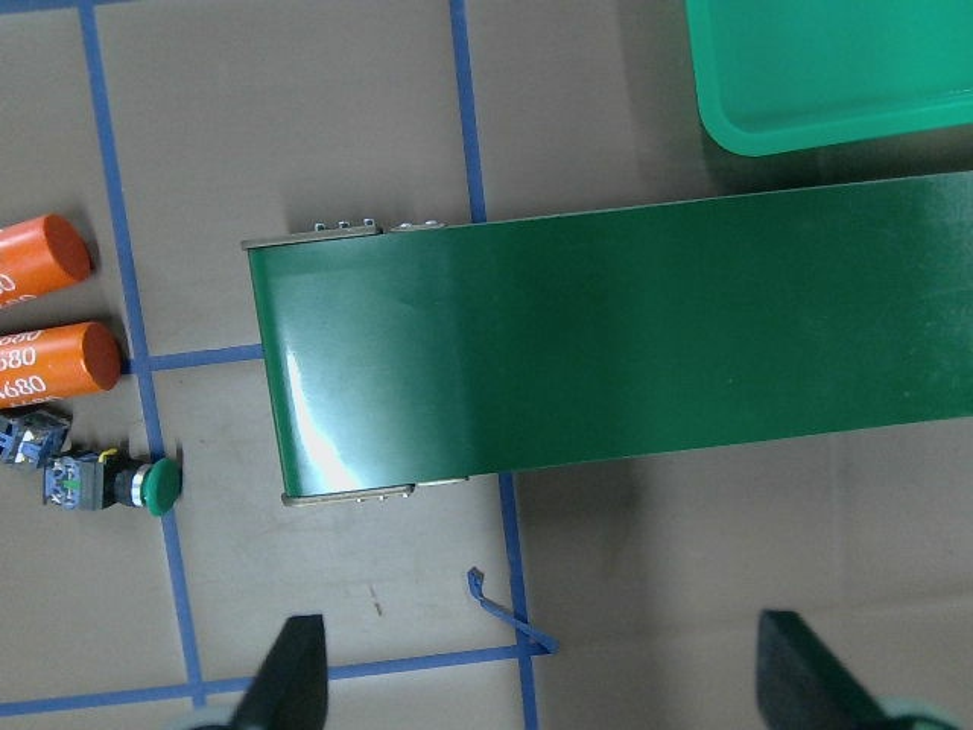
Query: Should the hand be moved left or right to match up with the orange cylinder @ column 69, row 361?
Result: Going by the photo, left.
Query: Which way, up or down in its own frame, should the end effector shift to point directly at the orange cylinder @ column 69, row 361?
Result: Move up.
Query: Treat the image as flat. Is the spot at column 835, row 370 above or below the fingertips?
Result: The spot at column 835, row 370 appears above the fingertips in the image.
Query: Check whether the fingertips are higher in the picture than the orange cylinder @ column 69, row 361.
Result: No.
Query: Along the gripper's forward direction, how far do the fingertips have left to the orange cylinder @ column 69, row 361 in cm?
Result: Still 28.1 centimetres.
